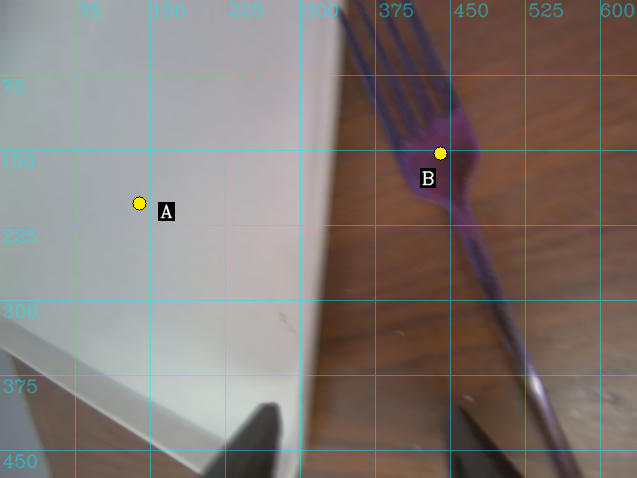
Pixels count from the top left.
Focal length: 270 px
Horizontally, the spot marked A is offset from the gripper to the left.
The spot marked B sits 87 mm from the gripper's fingertips.
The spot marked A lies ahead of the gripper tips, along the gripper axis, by 83 mm.
